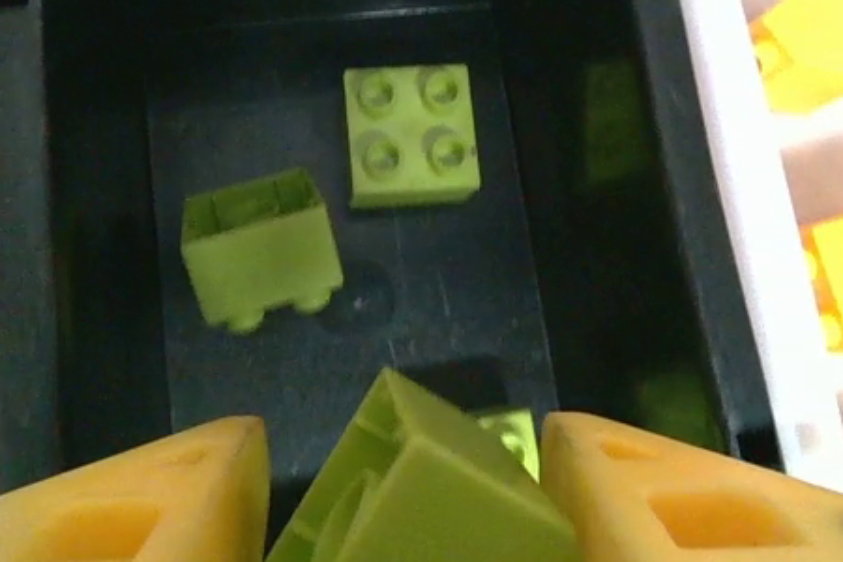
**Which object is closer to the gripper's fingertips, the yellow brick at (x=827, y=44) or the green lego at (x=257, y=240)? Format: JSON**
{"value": "green lego"}

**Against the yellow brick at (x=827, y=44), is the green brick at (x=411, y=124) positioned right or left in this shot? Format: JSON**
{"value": "left"}

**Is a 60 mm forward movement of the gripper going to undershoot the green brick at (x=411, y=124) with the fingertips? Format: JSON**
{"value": true}

